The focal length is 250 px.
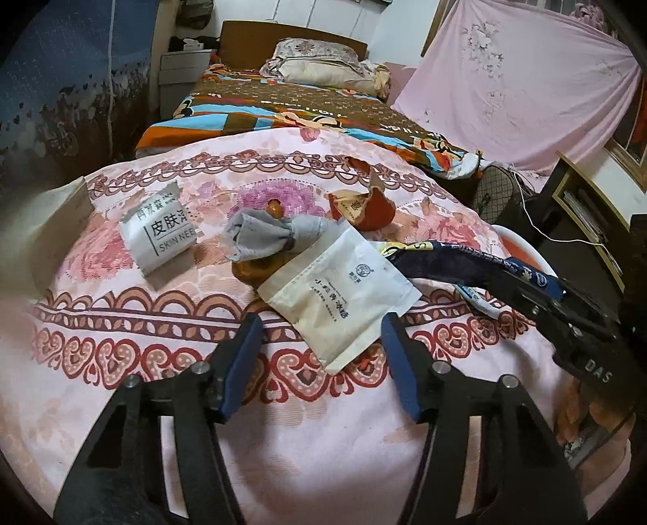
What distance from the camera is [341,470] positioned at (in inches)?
2.99

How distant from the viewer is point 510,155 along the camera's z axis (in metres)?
0.917

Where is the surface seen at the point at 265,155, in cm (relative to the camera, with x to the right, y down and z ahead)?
(-5.1, -9.9, 22.2)

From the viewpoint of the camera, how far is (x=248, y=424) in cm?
8.5

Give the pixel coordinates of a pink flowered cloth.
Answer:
(283, 465)

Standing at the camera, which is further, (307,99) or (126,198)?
(307,99)

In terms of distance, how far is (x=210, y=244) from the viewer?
143mm

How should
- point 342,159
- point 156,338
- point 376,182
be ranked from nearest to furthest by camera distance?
1. point 156,338
2. point 376,182
3. point 342,159

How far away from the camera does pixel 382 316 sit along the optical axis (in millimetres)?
125

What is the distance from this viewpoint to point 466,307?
6.20 inches

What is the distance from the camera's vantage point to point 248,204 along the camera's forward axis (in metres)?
0.179

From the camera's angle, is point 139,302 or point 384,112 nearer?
point 139,302

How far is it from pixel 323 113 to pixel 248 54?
5.005 feet

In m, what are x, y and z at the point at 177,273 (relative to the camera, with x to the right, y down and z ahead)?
(-0.078, 0.008, 0.121)

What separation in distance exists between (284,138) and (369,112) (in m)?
1.232

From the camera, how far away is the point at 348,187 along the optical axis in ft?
0.737

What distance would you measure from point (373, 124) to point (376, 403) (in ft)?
3.781

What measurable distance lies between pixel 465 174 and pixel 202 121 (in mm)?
854

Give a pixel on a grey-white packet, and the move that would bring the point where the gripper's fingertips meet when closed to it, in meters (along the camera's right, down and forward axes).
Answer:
(162, 232), offset (-0.082, -0.048, -0.019)
